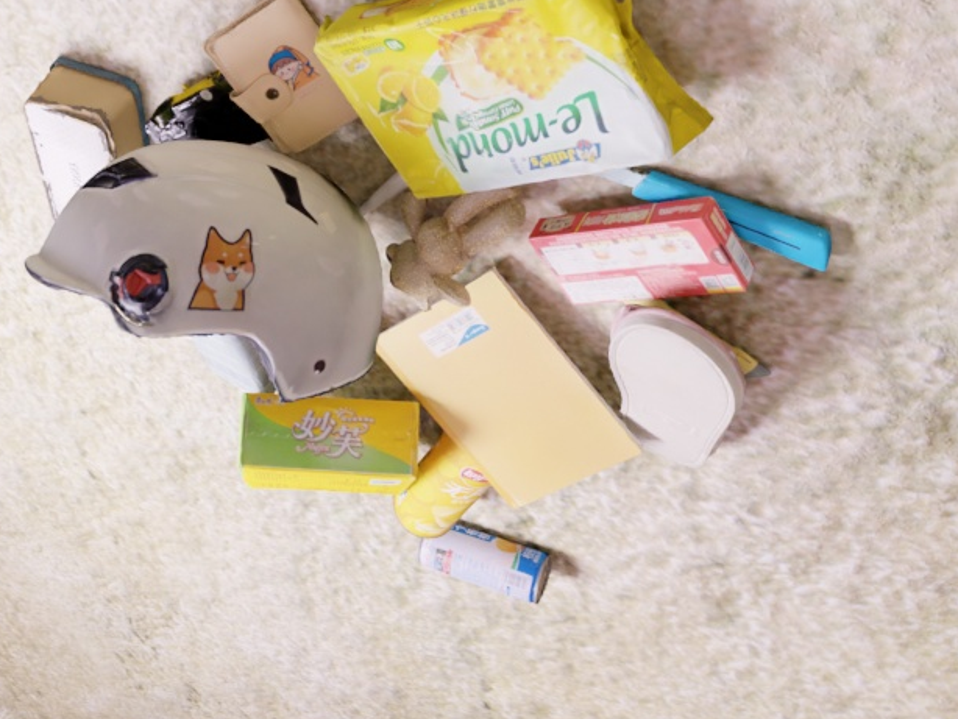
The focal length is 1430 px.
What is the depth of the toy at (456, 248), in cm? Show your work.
Endpoints: (514, 188), (422, 308)
Real span ~ 11.9 cm
Apparent span = sqrt((514 - 422)**2 + (308 - 188)**2) = 151 px
Distance from the camera = focal length * real span / apparent span = 1430 * 11.9 / 151 = 112.7 cm
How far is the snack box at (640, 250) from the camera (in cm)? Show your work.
Endpoints: (542, 260), (742, 241)
Real span ~ 14.7 cm
Apparent span = sqrt((742 - 542)**2 + (260 - 241)**2) = 201 px
Distance from the camera = focal length * real span / apparent span = 1430 * 14.7 / 201 = 104.6 cm
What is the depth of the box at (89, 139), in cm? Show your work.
Endpoints: (59, 56), (59, 213)
Real span ~ 13.6 cm
Apparent span = 213 - 56 = 157 px
Distance from the camera = focal length * real span / apparent span = 1430 * 13.6 / 157 = 123.9 cm
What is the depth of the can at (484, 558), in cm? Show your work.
Endpoints: (421, 541), (546, 581)
Real span ~ 13.8 cm
Apparent span = sqrt((546 - 421)**2 + (581 - 541)**2) = 131 px
Distance from the camera = focal length * real span / apparent span = 1430 * 13.8 / 131 = 150.6 cm
